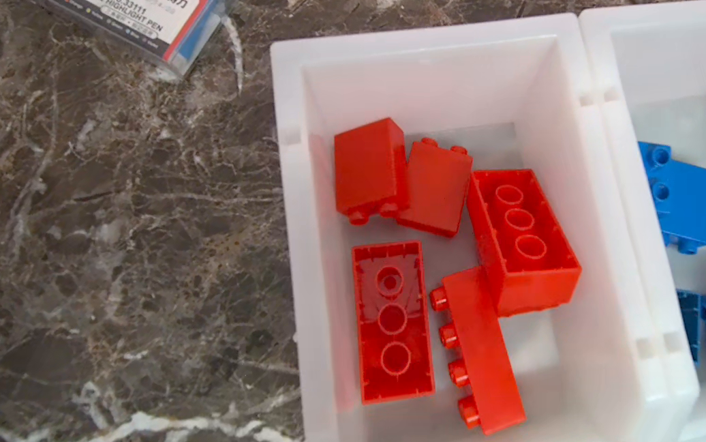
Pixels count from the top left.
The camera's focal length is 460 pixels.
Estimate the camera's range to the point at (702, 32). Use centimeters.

16.6

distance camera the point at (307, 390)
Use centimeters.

15.4

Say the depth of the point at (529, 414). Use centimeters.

21.2

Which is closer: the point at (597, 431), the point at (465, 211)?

point at (597, 431)

